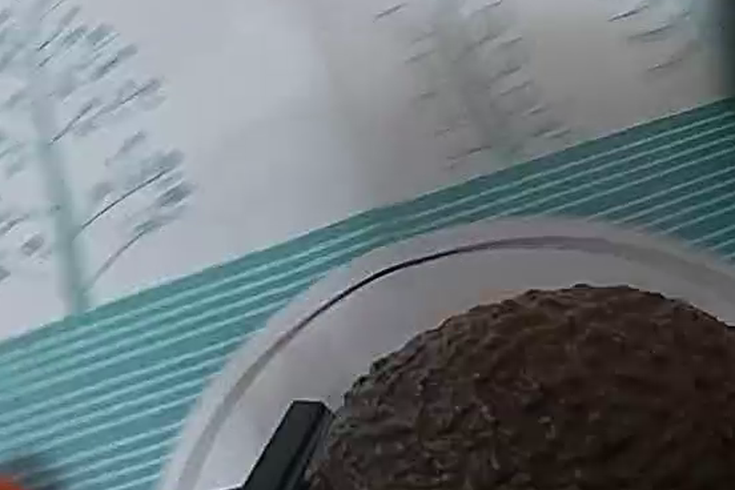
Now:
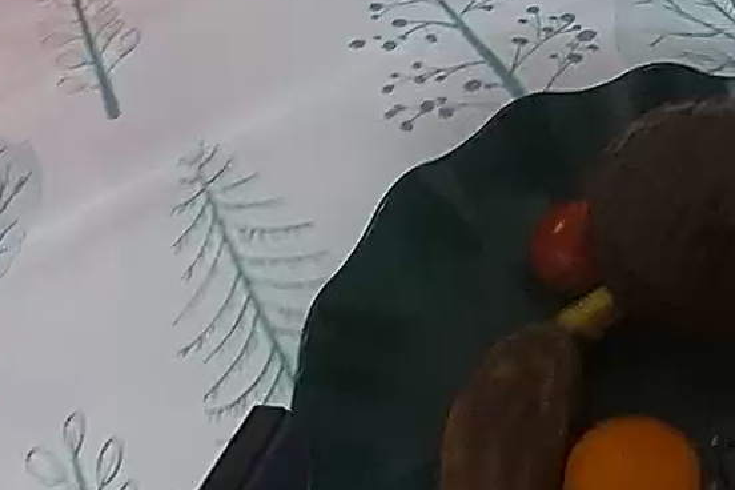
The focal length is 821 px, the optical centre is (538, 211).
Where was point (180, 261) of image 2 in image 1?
out of view
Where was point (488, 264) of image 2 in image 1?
out of view
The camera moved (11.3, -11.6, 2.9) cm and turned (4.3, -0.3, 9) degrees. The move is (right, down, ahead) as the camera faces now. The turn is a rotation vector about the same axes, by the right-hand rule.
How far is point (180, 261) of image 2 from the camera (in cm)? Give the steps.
Match in image 1: out of view, so can't triangulate
Estimated depth ≈ 26.0 cm
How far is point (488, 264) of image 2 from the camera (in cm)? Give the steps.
Match in image 1: out of view, so can't triangulate
Estimated depth ≈ 24.5 cm
